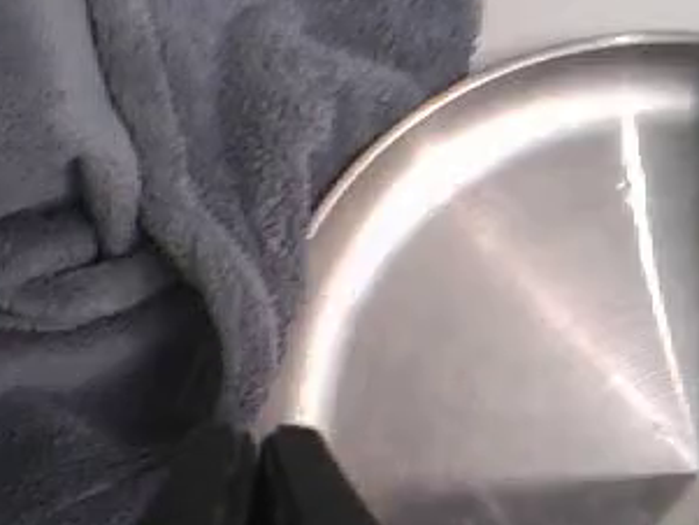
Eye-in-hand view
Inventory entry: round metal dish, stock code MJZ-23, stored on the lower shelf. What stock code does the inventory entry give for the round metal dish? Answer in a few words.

MJZ-23

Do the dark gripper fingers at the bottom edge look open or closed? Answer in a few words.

Closed, or nearly so

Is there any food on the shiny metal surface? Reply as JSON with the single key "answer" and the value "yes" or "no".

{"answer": "no"}

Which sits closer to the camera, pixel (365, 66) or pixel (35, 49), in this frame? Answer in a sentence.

Pretty sure it's pixel (35, 49).

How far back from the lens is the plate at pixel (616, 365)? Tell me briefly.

Depth: 34.3 cm.

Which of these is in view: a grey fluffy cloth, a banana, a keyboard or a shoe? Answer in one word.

Cloth

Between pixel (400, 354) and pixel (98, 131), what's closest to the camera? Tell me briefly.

Pixel (98, 131), it seems.

